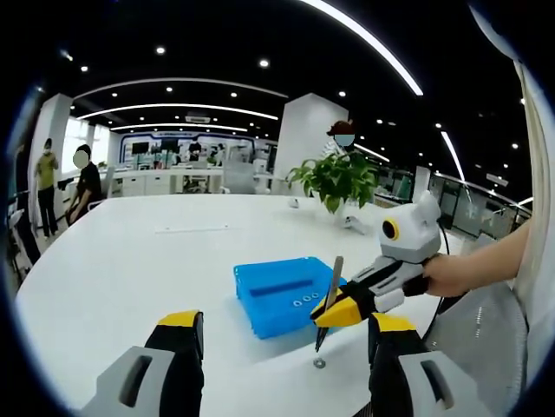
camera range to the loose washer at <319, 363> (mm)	185
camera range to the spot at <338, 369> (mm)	175
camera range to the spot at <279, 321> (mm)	210
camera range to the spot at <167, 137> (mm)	4053
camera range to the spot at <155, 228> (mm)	467
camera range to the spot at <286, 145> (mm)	3346
